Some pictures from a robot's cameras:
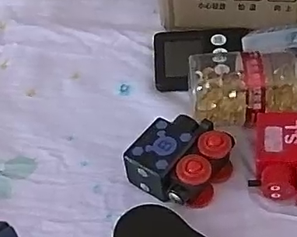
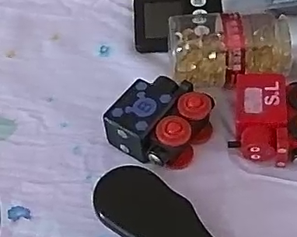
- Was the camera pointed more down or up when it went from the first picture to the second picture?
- Down.
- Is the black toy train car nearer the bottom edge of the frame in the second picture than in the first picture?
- No.
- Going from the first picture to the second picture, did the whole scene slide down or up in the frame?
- Up.
